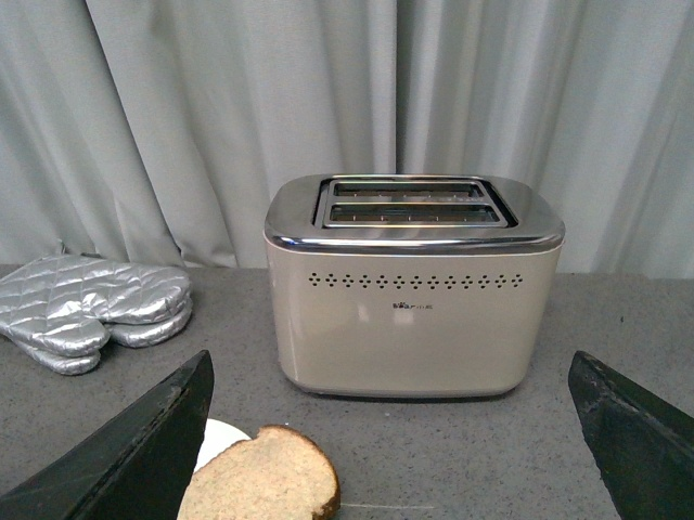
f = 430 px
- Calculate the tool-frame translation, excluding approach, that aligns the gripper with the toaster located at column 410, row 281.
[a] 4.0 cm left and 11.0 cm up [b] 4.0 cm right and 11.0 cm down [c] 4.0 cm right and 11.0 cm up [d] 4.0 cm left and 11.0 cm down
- b
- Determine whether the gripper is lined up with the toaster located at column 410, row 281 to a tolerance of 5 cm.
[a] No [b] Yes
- a
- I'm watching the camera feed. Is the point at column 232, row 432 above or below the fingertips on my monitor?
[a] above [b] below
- b
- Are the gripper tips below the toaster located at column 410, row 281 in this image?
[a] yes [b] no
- a
